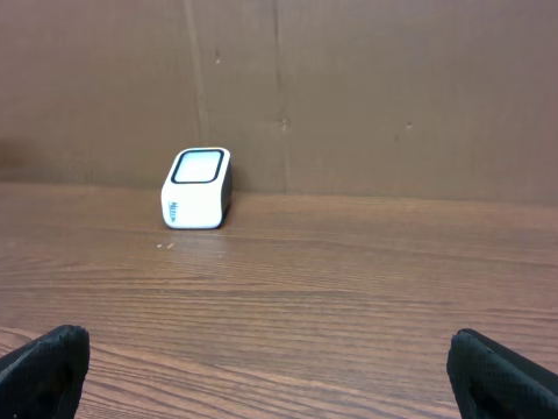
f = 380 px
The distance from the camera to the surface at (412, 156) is 23.2 inches.
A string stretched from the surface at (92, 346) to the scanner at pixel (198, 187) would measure 10.0 inches.
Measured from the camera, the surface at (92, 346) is 13.8 inches away.
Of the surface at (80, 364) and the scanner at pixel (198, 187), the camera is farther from the scanner at pixel (198, 187).
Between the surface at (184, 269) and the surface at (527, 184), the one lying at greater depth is the surface at (527, 184).
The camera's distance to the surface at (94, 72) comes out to 26.3 inches.
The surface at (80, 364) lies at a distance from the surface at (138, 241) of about 18.4 inches.
